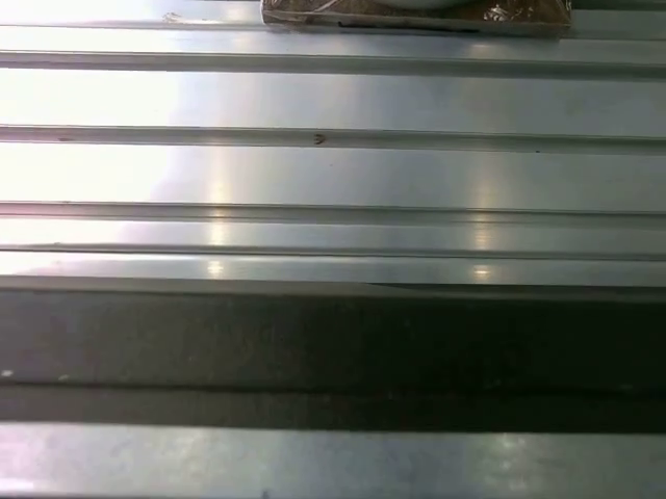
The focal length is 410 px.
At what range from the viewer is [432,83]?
216mm

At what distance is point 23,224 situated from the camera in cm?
21.5

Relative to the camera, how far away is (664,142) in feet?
0.71

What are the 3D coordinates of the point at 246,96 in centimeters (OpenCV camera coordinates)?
(-4.4, -8.3, 21.5)

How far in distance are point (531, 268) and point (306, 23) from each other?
0.572 feet

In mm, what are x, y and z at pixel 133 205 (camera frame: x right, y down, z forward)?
(-103, -26, 216)

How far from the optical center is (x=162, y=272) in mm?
215

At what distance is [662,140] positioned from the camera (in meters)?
0.22

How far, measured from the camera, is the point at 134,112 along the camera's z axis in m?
0.21

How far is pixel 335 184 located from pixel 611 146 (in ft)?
0.49

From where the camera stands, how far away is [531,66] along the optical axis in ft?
0.71

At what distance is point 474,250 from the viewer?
0.22m

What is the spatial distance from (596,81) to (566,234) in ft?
0.27

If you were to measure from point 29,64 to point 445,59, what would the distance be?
0.22m

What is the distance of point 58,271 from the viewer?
21.3cm

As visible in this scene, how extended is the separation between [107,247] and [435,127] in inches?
7.21

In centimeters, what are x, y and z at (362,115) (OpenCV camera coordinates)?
(1.7, -7.2, 21.6)

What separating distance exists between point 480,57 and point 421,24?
0.116 ft
